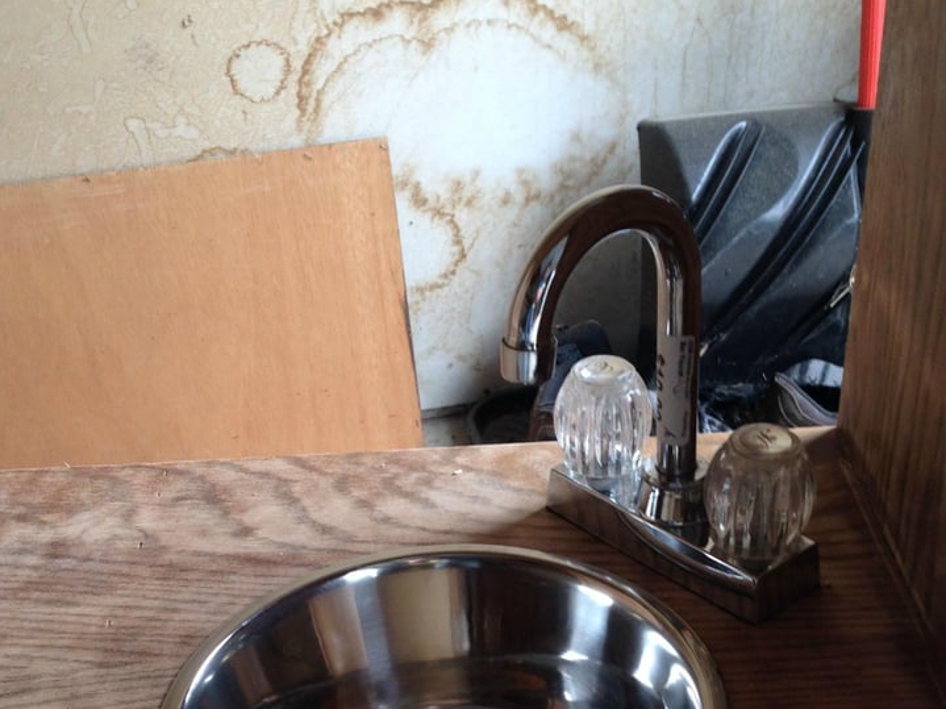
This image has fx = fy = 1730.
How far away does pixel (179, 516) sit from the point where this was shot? 90.3 cm
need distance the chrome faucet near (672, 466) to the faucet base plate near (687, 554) 4.5 cm
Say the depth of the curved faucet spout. 78.0 cm
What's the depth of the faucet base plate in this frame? 79.9 cm
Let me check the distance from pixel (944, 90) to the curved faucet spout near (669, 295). 14.4 cm
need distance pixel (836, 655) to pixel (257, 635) 27.1 cm
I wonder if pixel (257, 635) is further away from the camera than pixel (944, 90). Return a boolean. true
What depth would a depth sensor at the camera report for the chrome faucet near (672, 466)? 81.5 cm
